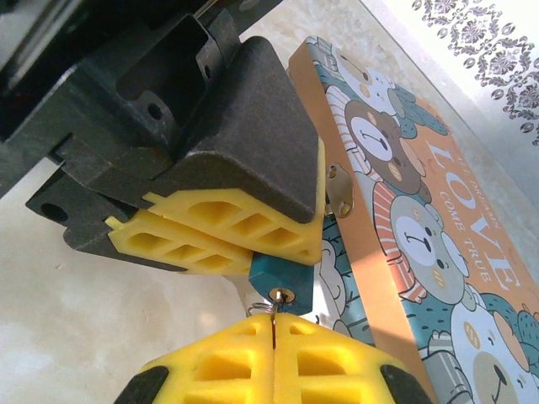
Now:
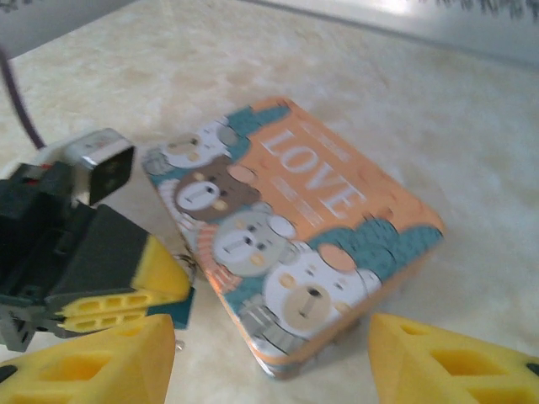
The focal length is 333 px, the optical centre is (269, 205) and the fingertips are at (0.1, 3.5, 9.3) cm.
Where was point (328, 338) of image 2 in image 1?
out of view
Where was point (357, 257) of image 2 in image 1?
[526, 353]
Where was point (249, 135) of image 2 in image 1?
[415, 121]
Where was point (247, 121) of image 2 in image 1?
[411, 106]
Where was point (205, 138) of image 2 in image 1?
[376, 84]
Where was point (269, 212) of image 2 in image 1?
[441, 226]
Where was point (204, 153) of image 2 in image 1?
[374, 98]
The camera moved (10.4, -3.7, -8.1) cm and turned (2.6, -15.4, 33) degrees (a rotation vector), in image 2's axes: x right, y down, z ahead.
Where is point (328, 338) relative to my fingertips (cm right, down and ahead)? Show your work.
In image 1: out of view, so can't triangulate
Depth ≈ 17.3 cm
Right of the camera = (x - centre x) × depth / focal length = (328 - 269) × 17.3 / 333 = 3.1 cm
Down from the camera = (y - centre y) × depth / focal length = (338 - 205) × 17.3 / 333 = 6.9 cm
From the fingertips = (right, down, depth) - fingertips = (3.1, 6.9, 17.3) - (0.1, 3.5, 9.3) = (3.0, 3.4, 8.0) cm
Between the fingers? no
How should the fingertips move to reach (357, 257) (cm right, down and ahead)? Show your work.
In image 1: (526, 353)
Lens distortion: small
Without the rotation = (526, 353) rotated by (-2.6, 15.4, -33) degrees = (782, 169)
Shift in x = 782 - 357 = 425 px
Pixels from centre = 782 - 269 = 513 px
Depth = (focal length × move right - pixels from centre × move ahead) / shift = (333 × 10.4 - 513 × (-8.1)) / 425 = (3463.2 - (-4155.3)) / 425 = 7618.5 / 425 = 17.9 cm
Right of the camera = (x - centre x) × depth / focal length = (357 - 269) × 17.9 / 333 = 4.7 cm
Down from the camera = (y - centre y) × depth / focal length = (257 - 205) × 17.9 / 333 = 2.8 cm
From the fingertips = (right, down, depth) - fingertips = (4.7, 2.8, 17.9) - (0.1, 3.5, 9.3) = (4.6, -0.7, 8.6) cm
Between the fingers? no
